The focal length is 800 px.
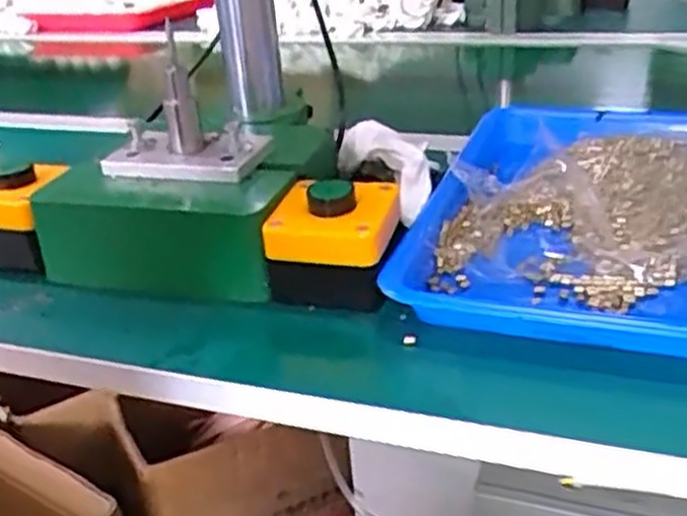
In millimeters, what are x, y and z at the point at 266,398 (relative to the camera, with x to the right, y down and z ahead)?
(-39, 71, 404)

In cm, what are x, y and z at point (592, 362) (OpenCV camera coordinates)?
(12.6, 5.3, 40.7)

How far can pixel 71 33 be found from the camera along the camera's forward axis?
4.786 feet

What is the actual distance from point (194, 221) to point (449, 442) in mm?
204

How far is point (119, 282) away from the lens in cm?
51.7

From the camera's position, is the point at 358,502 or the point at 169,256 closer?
the point at 169,256

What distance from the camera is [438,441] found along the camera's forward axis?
37.8 cm

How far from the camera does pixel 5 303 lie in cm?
50.2

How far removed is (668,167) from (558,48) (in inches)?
23.51

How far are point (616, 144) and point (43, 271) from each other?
42.1cm

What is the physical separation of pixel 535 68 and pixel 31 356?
3.098 feet

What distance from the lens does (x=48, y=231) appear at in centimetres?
52.7

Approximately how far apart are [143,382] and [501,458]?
19.3 centimetres

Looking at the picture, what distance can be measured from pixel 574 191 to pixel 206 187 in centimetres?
25.4

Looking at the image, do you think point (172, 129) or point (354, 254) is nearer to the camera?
point (354, 254)

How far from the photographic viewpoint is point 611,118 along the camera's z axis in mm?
666

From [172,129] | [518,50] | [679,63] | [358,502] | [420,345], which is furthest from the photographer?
[518,50]

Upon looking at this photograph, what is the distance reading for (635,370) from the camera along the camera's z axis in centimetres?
39.6

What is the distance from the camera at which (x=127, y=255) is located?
1.678 ft

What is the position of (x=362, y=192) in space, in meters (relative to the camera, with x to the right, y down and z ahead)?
(0.012, -0.040, 0.488)

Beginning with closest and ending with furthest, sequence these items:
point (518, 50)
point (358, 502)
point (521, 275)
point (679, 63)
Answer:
1. point (521, 275)
2. point (358, 502)
3. point (679, 63)
4. point (518, 50)

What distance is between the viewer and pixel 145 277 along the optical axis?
51.1cm

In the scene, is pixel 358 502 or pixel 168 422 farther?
pixel 168 422
